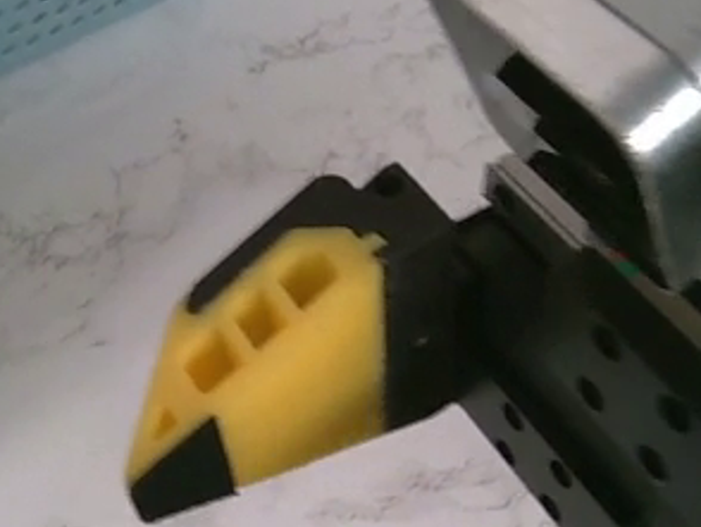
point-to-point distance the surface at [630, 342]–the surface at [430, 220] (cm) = 4.2
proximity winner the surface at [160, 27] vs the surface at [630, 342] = surface at [630, 342]
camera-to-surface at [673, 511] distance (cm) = 15.4
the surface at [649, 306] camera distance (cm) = 15.5
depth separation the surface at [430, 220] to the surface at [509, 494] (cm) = 32.3
